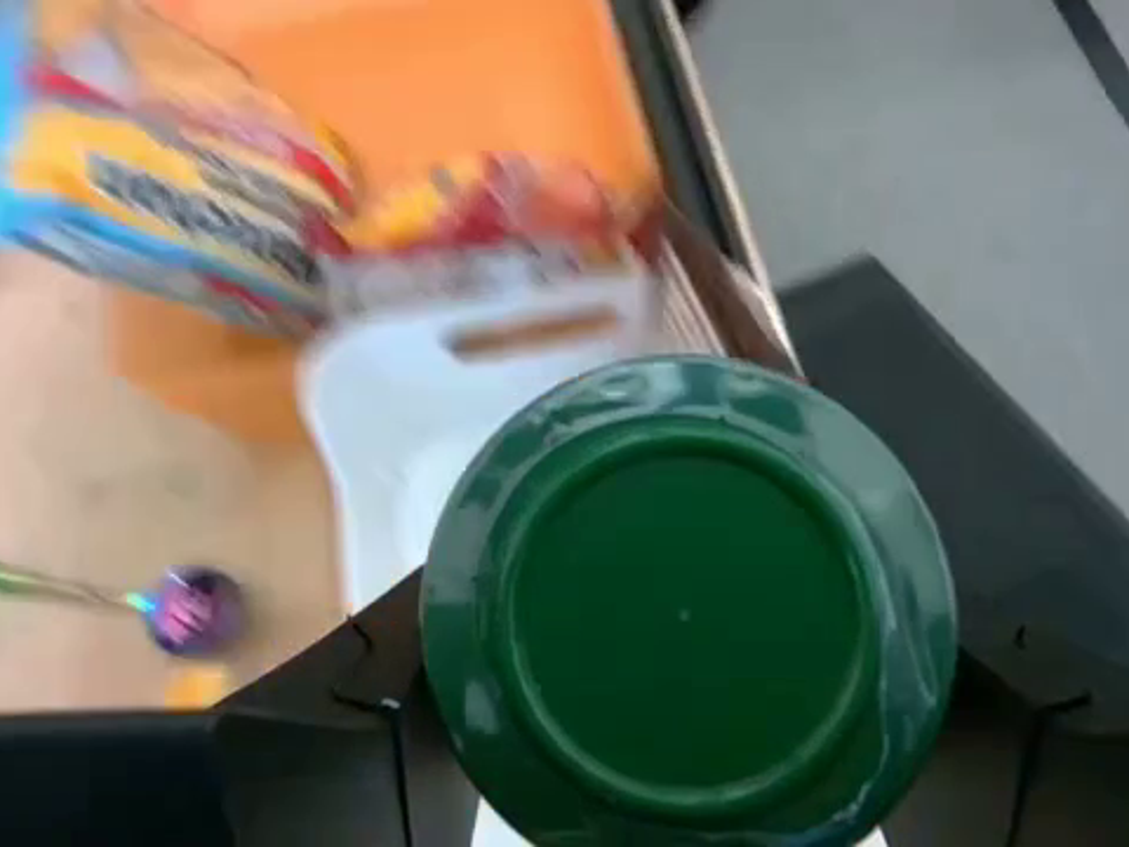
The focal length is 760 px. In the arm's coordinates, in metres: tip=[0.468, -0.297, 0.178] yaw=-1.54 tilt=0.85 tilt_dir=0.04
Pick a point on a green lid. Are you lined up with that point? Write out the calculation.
Green lid: pixel (685, 603)
Where the gripper would land, going straight down: (655, 556)
Error right in the picture ≈ -0.003 m
Error up in the picture ≈ -0.018 m
Picture right, in the arm's axes = (cos(yaw), sin(yaw)) = (cos(-1.54), sin(-1.54)) = (0.031, -1.000)
Picture up, in the arm's axes = (-sin(yaw), cos(yaw)) = (1.000, 0.031)
Move = error right * picture right + error up * picture up = -0.003 * (0.031, -1.000) + (-0.018) * (1.000, 0.031) = (-0.018, 0.002) m
Target = tip + move = (0.468, -0.297) + (-0.018, 0.002) = (0.450, -0.295) m
Length of the move = sqrt((-0.018)^2 + 0.002^2) = 0.018 m
Lined up (within 0.02 m)? 0.018 < 0.02, so yes
